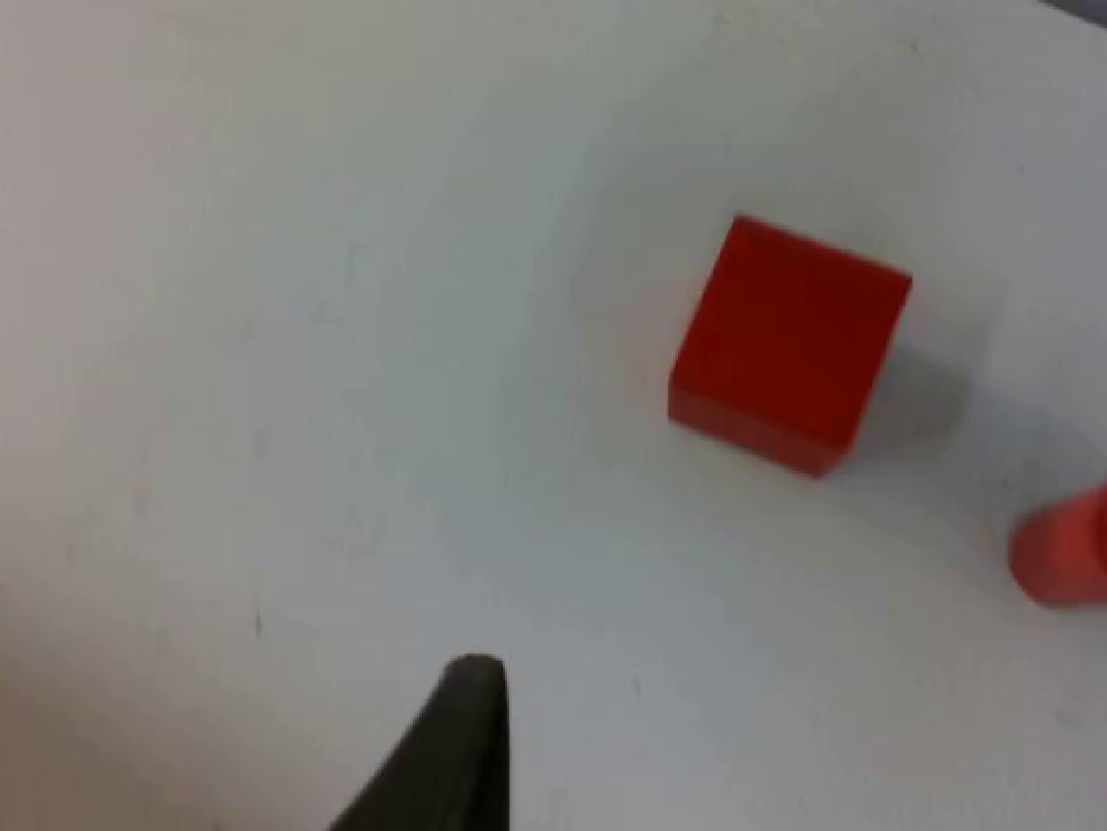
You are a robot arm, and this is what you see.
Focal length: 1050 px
> Is the breadth of the red block @ (x=786, y=341) smaller than 9 cm? Write 1 for yes and 0 for no.
1
> Where along the depth axis is the red block @ (x=786, y=341), counting from the camera?
26.3 cm.
